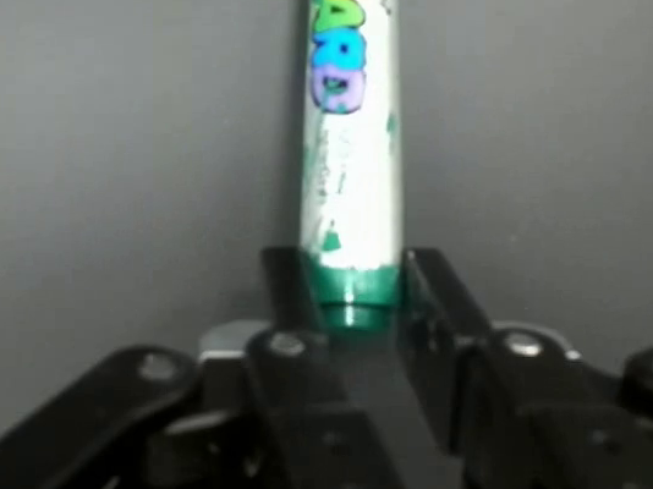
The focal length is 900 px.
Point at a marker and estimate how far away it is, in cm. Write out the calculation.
Location: (352, 181)
Edge pixels: (308, 44), (396, 44)
Apparent span = 396 − 308 = 88 px
Real span ≈ 1.7 cm
Distance from the camera = focal length × real span / apparent span = 900 × 1.7 / 88 = 17.4 cm
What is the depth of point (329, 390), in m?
0.12
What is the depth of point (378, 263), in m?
0.17
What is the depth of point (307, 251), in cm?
17.2
